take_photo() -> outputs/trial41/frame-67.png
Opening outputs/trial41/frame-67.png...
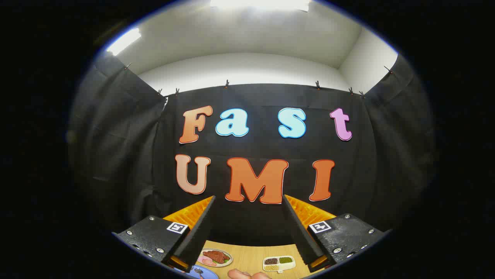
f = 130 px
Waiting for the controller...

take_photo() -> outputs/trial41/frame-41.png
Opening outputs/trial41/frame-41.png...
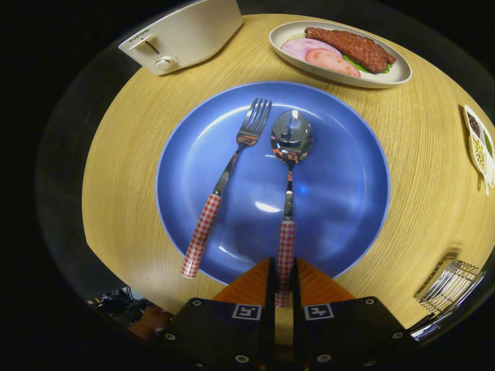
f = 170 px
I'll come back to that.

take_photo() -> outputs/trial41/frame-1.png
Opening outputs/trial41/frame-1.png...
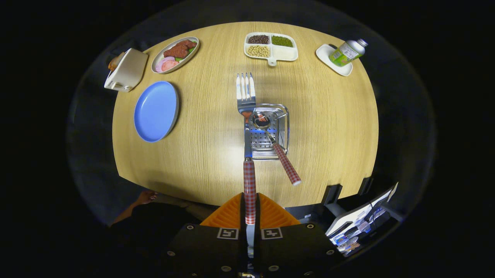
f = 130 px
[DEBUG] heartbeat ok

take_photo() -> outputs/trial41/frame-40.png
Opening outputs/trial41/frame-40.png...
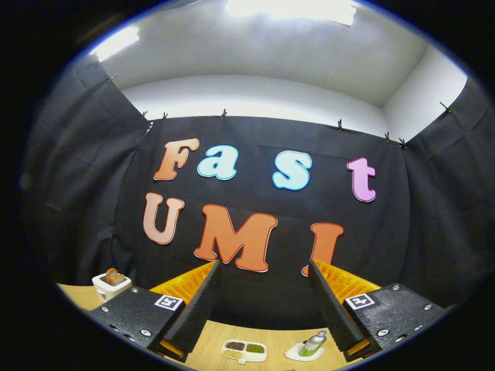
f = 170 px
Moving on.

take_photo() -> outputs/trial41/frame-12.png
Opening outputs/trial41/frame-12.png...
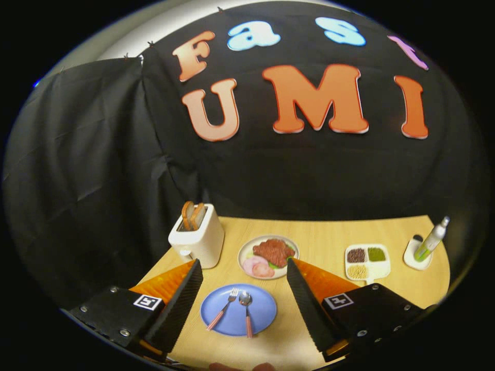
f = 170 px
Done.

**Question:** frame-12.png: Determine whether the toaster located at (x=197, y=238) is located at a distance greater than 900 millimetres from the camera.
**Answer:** no

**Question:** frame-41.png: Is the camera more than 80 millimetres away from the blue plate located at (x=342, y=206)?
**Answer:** yes

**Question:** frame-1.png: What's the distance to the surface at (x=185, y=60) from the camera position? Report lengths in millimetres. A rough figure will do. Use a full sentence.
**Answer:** The camera's distance to the surface at (x=185, y=60) comes out to 262 millimetres.

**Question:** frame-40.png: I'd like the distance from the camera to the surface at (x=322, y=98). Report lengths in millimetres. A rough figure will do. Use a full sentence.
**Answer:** Looking through the camera, the surface at (x=322, y=98) is about 1267 millimetres away.

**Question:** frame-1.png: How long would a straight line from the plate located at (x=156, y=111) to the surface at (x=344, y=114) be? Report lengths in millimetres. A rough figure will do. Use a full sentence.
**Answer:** The distance from the plate located at (x=156, y=111) to the surface at (x=344, y=114) is 553 millimetres.

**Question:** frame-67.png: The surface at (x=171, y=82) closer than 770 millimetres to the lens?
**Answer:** no

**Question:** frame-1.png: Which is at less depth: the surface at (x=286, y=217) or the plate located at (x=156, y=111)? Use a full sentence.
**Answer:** In the comparison between the surface at (x=286, y=217) and the plate located at (x=156, y=111), the closer to the camera is the surface at (x=286, y=217).

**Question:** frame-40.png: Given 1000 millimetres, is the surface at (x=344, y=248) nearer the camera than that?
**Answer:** yes

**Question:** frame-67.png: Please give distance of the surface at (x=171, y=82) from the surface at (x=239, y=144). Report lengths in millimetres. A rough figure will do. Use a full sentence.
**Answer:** The surface at (x=171, y=82) and the surface at (x=239, y=144) are 1387 millimetres apart.

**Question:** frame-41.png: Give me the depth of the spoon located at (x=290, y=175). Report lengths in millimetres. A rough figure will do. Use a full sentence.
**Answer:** The spoon located at (x=290, y=175) appears at a camera distance of 140 millimetres.

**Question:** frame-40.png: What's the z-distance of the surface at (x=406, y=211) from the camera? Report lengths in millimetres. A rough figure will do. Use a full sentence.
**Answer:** From where the picture was taken, the surface at (x=406, y=211) is about 541 millimetres away.

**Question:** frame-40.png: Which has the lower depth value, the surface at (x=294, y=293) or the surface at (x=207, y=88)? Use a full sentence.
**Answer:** Looking at the surface at (x=294, y=293) and the surface at (x=207, y=88), the camera sits closer to the surface at (x=294, y=293).

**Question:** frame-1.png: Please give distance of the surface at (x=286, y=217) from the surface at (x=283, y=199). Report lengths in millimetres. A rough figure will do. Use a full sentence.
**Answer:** The distance separating the surface at (x=286, y=217) and the surface at (x=283, y=199) is roughly 266 millimetres.

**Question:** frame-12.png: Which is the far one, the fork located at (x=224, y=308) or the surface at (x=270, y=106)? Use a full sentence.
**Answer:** Of the pair the fork located at (x=224, y=308) and the surface at (x=270, y=106), the one farther out is the surface at (x=270, y=106).

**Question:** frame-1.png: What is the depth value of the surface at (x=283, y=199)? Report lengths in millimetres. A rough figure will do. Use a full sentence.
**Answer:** The surface at (x=283, y=199) is at a depth of 315 millimetres.

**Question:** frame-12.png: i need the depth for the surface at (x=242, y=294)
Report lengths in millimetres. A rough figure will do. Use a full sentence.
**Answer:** The estimated depth of the surface at (x=242, y=294) from the camera is 358 millimetres.

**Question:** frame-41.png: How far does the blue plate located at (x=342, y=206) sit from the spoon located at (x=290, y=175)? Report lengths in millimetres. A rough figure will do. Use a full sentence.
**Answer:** The blue plate located at (x=342, y=206) lies at a distance from the spoon located at (x=290, y=175) of about 56 millimetres.

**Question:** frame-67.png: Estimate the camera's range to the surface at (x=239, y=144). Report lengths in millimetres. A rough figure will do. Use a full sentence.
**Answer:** The surface at (x=239, y=144) appears at a camera distance of 756 millimetres.

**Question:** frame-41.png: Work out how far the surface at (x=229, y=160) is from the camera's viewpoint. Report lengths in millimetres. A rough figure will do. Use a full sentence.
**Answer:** The surface at (x=229, y=160) appears at a camera distance of 154 millimetres.

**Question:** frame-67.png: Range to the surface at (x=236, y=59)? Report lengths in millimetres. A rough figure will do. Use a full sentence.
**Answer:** From where the picture was taken, the surface at (x=236, y=59) is about 1236 millimetres away.

